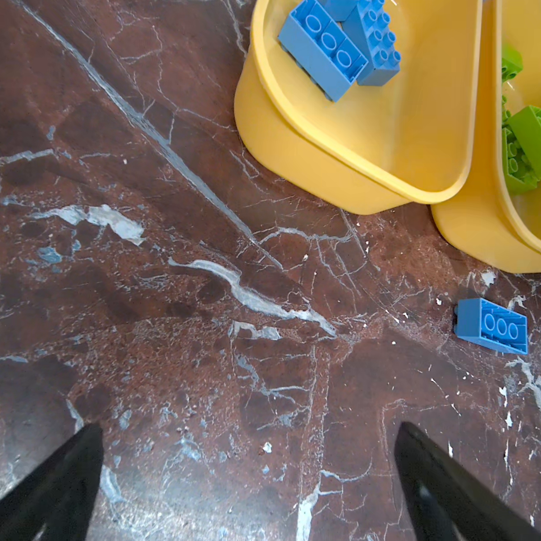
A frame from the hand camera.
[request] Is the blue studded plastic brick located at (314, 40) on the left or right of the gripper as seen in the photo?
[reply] right
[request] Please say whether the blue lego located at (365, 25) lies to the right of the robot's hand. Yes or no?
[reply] Yes.
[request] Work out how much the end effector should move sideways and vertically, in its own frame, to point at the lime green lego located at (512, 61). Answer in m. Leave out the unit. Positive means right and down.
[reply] (0.27, -0.13)
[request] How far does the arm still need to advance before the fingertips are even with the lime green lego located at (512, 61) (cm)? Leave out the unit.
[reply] 30
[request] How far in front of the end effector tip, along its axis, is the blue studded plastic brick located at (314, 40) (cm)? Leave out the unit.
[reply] 22
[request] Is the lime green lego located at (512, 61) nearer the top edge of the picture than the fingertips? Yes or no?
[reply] Yes.
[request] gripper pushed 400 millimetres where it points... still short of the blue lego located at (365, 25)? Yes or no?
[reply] No.
